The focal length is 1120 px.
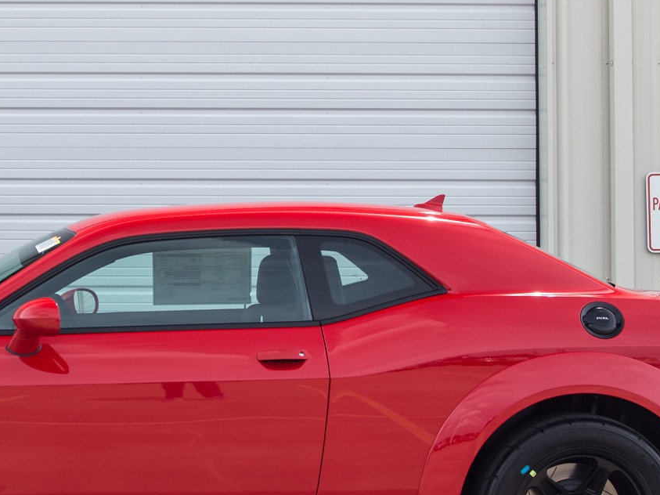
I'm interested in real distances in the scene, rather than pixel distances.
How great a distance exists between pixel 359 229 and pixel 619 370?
39.1 inches

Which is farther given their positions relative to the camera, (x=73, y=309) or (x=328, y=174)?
(x=328, y=174)

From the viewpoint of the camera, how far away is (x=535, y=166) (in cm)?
749

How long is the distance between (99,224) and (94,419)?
749 millimetres

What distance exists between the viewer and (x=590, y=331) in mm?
3983

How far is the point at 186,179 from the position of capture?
7084 millimetres

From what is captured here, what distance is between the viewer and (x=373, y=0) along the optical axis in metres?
7.38

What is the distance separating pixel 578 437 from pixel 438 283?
2.26ft

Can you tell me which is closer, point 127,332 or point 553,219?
point 127,332

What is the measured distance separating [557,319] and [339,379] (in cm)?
80

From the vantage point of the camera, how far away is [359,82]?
7.30 metres

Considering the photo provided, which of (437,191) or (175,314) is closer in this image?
(175,314)

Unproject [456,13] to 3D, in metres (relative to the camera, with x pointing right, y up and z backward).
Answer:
(0.80, 1.52, -7.46)

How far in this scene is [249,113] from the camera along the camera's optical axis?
23.5 ft

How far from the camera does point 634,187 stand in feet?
24.1

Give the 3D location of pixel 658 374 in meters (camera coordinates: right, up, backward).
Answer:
(1.09, -0.43, -3.97)

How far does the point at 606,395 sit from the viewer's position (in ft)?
12.9

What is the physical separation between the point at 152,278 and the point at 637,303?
169 centimetres

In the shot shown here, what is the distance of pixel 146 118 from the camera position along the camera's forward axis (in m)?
7.07

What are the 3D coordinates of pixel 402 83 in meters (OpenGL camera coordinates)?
(0.45, 1.06, -7.35)

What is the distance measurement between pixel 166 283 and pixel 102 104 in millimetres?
3437
